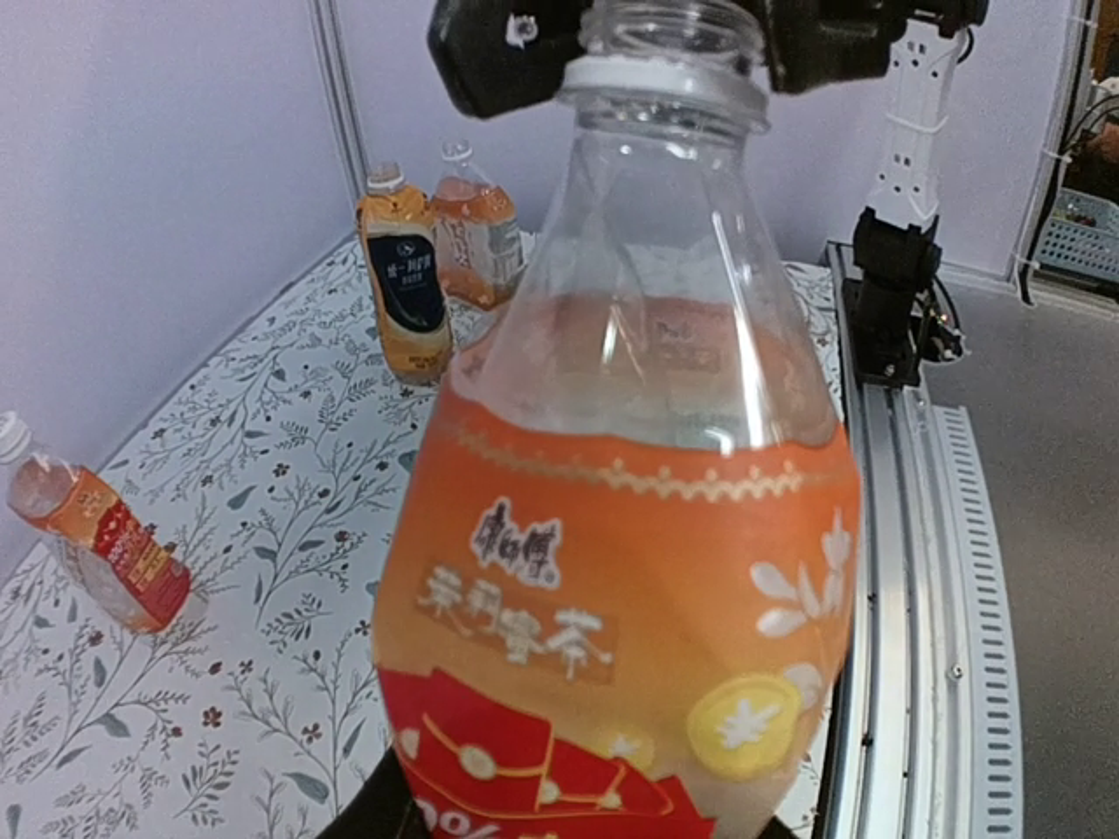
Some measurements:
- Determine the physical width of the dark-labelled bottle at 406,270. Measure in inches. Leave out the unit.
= 2.5
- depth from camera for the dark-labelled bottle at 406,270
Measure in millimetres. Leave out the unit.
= 497
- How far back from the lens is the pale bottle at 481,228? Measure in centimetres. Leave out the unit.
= 58.7
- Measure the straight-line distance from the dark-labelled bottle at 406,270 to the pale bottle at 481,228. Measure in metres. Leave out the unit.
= 0.123
